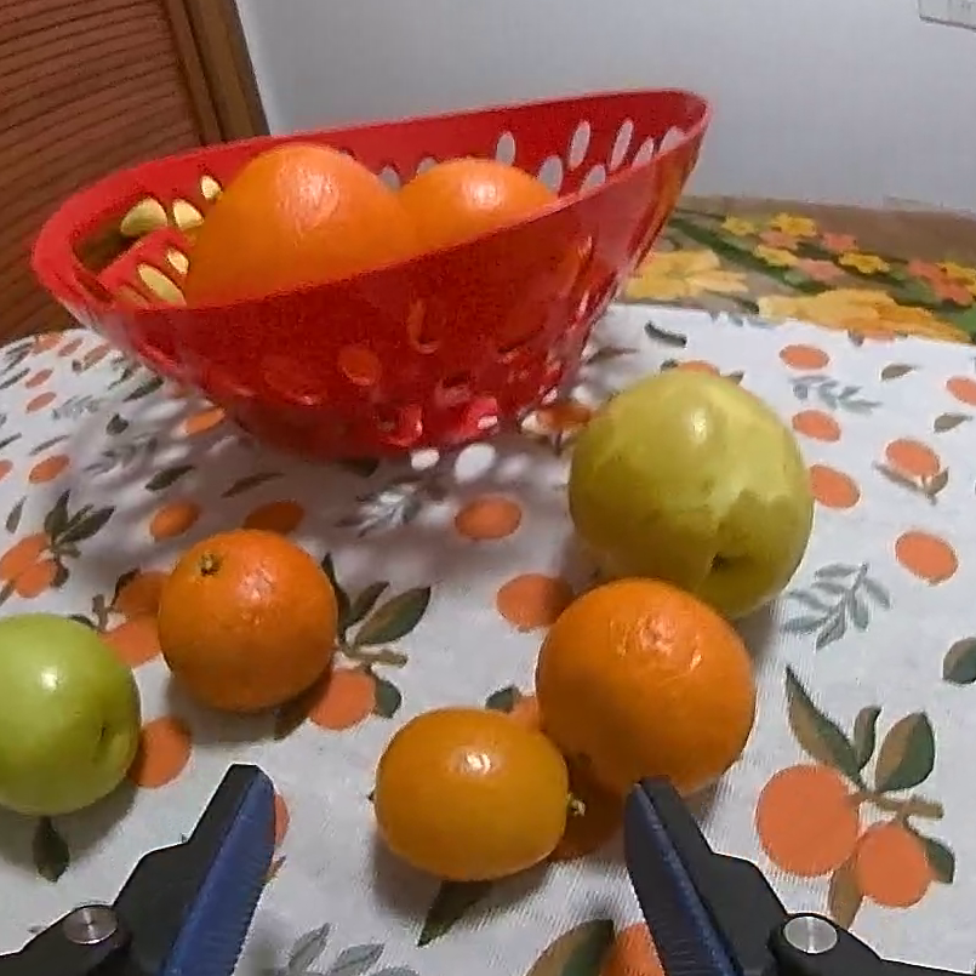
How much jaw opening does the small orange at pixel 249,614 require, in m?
Close to 0.044 meters.
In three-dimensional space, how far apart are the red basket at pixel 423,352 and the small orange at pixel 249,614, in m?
It's about 0.082 meters.
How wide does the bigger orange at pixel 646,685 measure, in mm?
I'd estimate 44 millimeters.
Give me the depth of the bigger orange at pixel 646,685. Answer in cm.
13.1 centimeters.
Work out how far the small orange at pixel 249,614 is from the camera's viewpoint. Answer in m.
The depth is 0.168 meters.
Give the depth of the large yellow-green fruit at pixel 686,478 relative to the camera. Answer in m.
Close to 0.150 meters.
